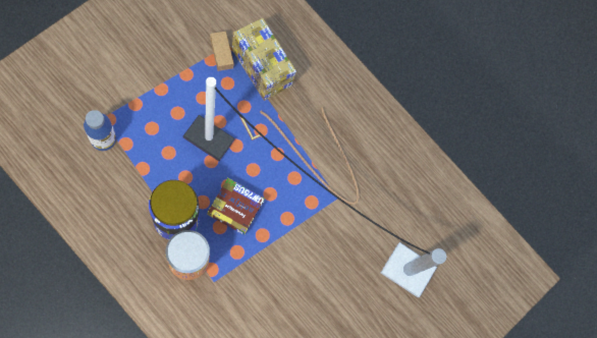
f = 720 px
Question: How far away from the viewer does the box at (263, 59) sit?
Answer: 136cm

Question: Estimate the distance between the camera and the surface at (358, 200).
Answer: 139cm

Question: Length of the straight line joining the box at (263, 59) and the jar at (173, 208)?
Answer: 35cm

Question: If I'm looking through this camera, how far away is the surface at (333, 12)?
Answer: 243cm

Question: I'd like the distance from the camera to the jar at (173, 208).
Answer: 119cm

